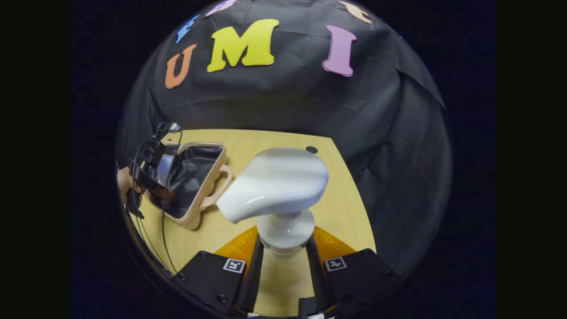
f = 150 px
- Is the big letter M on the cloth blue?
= No, the letter M is yellow.
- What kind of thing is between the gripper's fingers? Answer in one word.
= Bottle
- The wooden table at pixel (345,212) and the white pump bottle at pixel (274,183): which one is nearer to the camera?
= white pump bottle
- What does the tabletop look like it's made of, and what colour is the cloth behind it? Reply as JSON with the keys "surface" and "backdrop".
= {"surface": "light wood", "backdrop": "black"}
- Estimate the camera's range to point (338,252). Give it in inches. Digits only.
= 3.3
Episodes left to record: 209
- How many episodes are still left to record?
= 209 episodes
